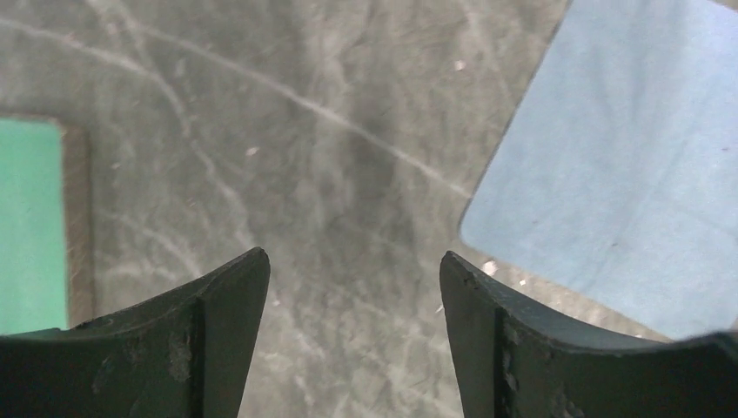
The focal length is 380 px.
Compute the depth of the spot at (x=480, y=114) in camera coordinates. Reply in plain English. Answer: Roughly 0.176 meters from the viewpoint.
Not the pixel distance, the real one: how far is the spot at (x=155, y=97) from the spot at (x=480, y=114)? Reply in plain English. Answer: Estimated: 0.162 meters.
How far from the camera would you say the spot at (x=215, y=143) is? Reply in plain English. Answer: Looks like 0.190 meters.
Next, the distance between the spot at (x=92, y=184) and the spot at (x=657, y=181). Reply in plain English. Answer: Around 0.283 meters, point to point.
